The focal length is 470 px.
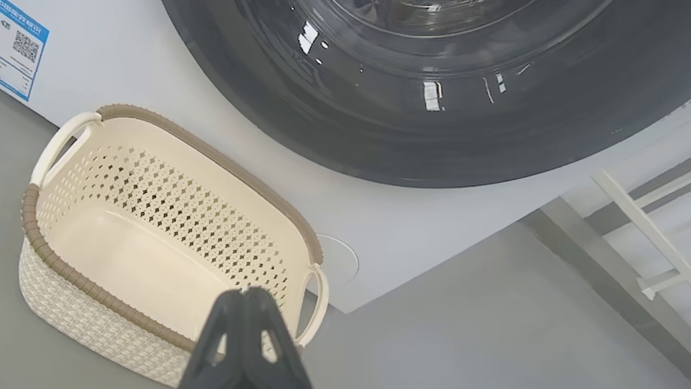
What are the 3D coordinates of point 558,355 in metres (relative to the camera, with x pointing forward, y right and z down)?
(1.170, 0.494, 0.382)

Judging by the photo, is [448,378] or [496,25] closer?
[496,25]

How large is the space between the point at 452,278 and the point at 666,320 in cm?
116.7

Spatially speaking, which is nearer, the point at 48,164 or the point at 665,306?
the point at 48,164

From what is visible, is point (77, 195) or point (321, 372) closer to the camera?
point (77, 195)

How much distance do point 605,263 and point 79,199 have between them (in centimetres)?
164.8

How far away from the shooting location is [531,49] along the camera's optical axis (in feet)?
1.38

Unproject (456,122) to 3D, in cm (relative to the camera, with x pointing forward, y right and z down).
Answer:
(42.6, 9.2, -6.0)

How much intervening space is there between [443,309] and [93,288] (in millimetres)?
731

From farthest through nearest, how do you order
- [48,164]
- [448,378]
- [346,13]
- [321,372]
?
[448,378] > [321,372] > [346,13] > [48,164]

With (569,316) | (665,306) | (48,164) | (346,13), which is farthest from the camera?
(665,306)

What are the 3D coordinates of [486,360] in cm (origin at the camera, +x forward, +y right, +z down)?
(92.6, 26.4, 31.8)

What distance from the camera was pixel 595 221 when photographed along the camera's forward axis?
175.6 cm

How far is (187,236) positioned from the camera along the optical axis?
0.55 meters

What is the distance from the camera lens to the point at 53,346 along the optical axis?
0.38 m

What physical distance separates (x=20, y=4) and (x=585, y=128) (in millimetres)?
516

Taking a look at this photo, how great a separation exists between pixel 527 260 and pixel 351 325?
84.9 centimetres

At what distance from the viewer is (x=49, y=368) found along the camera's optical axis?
372mm

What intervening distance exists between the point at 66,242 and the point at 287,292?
24.6 cm

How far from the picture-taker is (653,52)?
0.38 m

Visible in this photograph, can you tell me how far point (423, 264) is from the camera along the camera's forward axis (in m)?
0.59

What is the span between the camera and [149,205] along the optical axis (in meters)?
0.52

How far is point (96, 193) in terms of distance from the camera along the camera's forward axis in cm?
48.5
